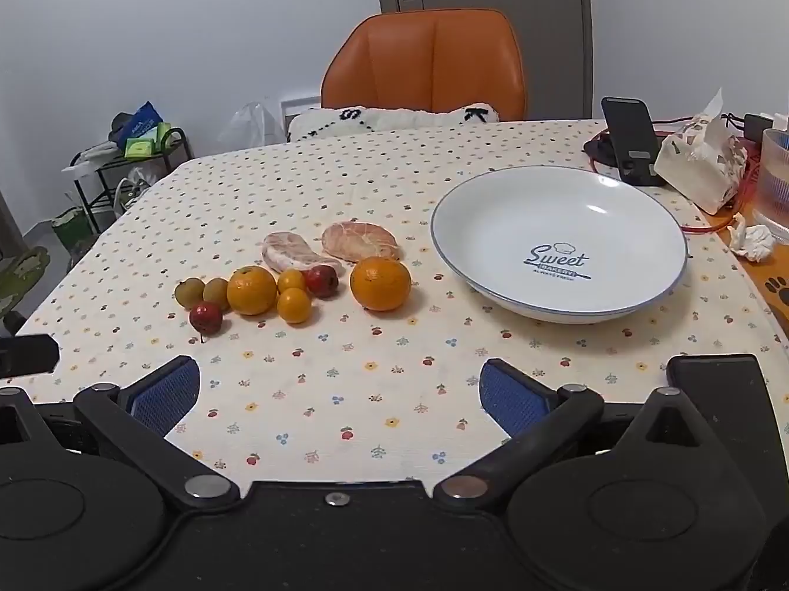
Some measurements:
Measured across, the orange seen at <381, 282> comes to 4.2 cm.
The depth of the white plate seen at <567, 245> is 32.7 cm.
The picture puts the small yellow fruit seen at <293, 306> at a depth of 31.1 cm.
